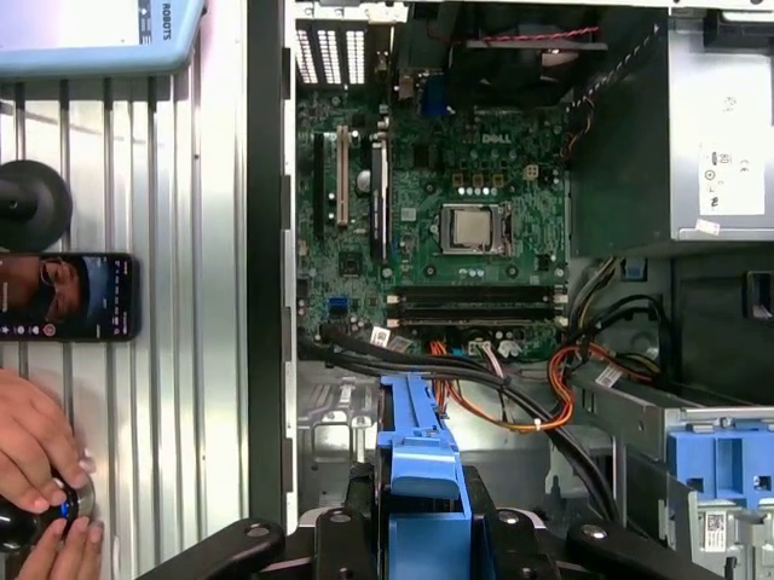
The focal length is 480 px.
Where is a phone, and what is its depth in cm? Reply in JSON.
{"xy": [61, 296], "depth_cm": 42.1}
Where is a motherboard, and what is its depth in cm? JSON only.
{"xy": [431, 224], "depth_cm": 43.1}
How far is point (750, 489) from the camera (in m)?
0.285
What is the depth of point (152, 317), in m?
0.437
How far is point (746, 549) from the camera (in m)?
0.290
